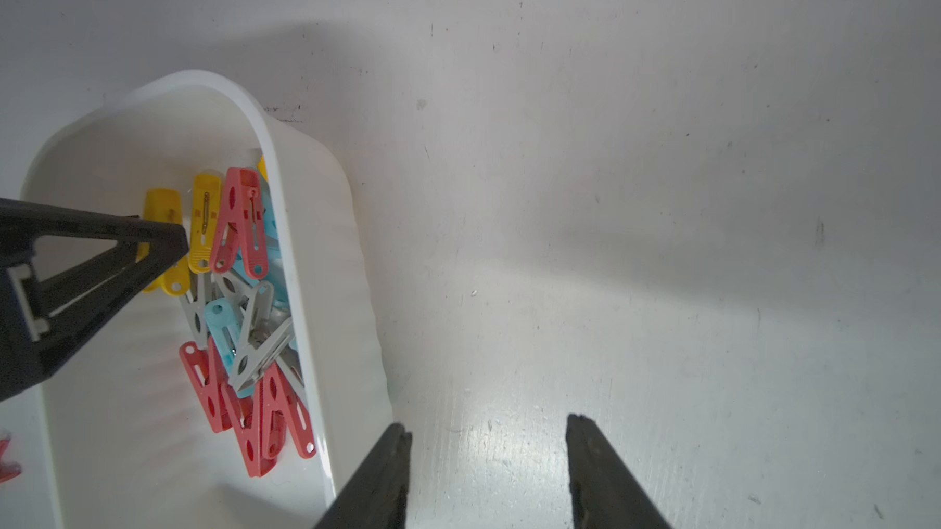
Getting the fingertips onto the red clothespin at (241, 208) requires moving 0.12 m to the left, 0.01 m up and 0.11 m forward.
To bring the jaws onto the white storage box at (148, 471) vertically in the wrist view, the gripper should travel 0.11 m down.
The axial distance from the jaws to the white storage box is 0.05 m.
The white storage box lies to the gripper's left.
